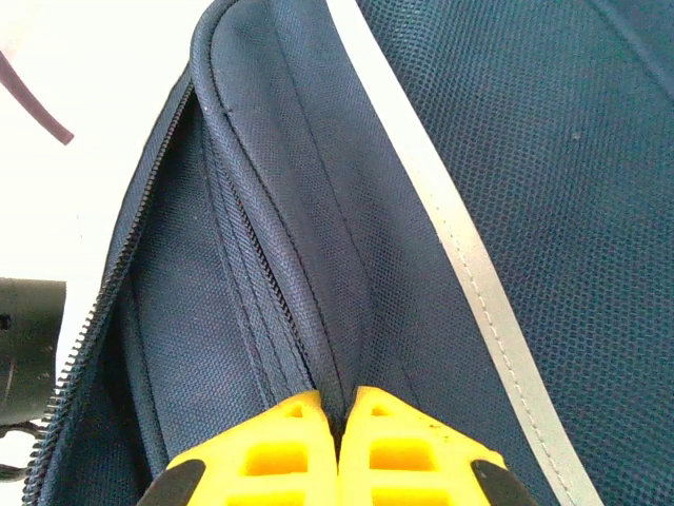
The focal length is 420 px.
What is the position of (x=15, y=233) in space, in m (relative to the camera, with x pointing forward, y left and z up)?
(0.439, 0.345, 0.026)

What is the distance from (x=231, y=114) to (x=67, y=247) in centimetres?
39.3

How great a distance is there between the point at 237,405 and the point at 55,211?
1.382 ft

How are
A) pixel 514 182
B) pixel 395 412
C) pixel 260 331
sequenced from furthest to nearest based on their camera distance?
pixel 514 182 → pixel 260 331 → pixel 395 412

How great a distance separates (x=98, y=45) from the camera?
17.51 inches

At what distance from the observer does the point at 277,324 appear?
0.101m

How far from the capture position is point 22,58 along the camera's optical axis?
48.9 cm

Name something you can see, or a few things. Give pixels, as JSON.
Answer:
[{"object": "open zipper track", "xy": [106, 286]}]

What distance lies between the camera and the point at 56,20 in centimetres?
47.9

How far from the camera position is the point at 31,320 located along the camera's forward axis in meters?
0.151

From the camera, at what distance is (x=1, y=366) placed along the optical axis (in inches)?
5.59

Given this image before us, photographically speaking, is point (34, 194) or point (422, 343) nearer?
point (422, 343)

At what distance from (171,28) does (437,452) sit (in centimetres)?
46.7

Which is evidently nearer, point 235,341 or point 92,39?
point 235,341

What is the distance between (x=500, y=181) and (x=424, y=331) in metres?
0.054

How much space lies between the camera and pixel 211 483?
5.8 centimetres

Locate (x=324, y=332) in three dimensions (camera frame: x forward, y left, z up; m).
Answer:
(0.090, 0.003, -0.016)

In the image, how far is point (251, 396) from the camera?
10.8 cm
